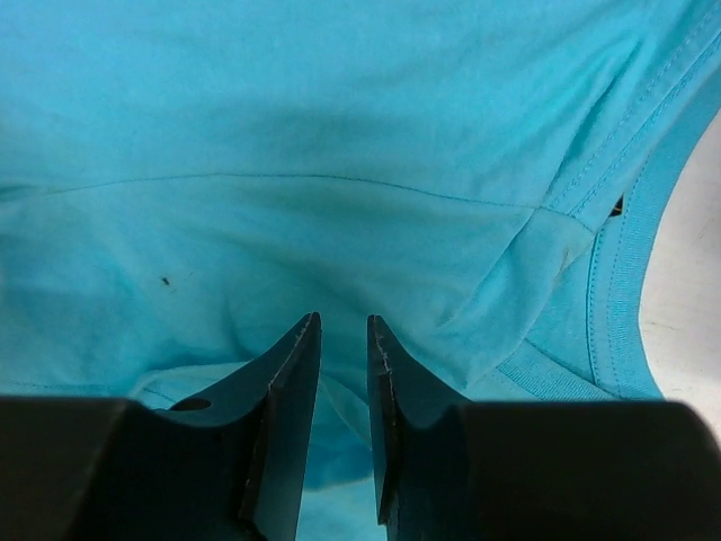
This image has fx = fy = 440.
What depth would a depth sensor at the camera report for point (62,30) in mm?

145 millimeters.

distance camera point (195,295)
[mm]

159 millimeters.

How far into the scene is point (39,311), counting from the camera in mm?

157 millimeters.

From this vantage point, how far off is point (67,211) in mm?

154 millimeters.

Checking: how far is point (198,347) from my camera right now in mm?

164 millimeters.

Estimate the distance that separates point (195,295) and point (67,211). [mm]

53 millimeters.

